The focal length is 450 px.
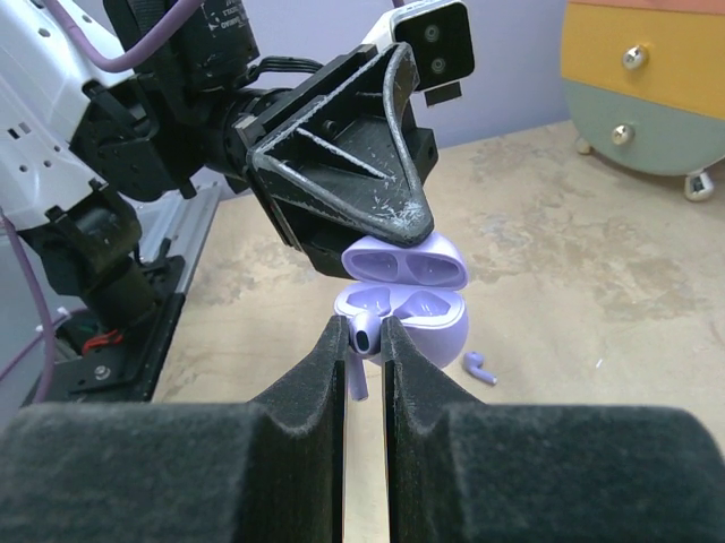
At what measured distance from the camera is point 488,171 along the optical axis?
58.6 cm

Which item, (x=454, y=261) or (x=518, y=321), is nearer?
(x=454, y=261)

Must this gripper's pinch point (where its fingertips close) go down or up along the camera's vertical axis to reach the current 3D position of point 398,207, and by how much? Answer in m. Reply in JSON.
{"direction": "up", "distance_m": 0.041}

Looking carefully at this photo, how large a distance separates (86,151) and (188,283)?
10.24 inches

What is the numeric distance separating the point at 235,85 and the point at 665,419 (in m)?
0.270

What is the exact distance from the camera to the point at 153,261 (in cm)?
54.2

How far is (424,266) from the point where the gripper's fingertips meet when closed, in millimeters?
29

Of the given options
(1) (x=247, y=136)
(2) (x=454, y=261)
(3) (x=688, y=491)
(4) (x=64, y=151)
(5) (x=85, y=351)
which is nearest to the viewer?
(3) (x=688, y=491)

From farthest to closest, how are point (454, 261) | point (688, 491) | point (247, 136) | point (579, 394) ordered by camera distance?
point (579, 394) > point (247, 136) > point (454, 261) > point (688, 491)

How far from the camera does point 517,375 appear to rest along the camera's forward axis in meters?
0.343

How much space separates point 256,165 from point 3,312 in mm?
559

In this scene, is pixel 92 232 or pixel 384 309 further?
pixel 92 232

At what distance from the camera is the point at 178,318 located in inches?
19.21

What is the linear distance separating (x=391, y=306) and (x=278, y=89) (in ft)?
0.512

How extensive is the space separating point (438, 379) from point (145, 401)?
38.3cm

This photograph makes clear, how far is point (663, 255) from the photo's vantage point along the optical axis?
1.332ft

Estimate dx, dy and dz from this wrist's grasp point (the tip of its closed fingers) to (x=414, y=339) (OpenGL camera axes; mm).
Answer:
(16, -5, -1)

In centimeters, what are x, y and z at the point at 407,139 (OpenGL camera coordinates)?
(2.0, 7.5, -24.2)

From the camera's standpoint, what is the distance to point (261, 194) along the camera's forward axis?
206 millimetres

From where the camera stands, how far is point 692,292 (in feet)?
1.205

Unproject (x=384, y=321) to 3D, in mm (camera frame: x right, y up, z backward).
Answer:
(4, -13, -134)

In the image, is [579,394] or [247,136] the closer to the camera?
[247,136]

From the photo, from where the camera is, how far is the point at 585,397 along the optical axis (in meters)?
0.317

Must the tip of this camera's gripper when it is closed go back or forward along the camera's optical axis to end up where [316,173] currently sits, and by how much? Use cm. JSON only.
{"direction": "forward", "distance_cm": 3.6}

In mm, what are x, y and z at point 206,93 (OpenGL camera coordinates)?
(-95, 107, -257)

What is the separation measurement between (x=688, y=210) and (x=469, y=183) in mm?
238

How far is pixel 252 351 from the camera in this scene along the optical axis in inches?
16.67
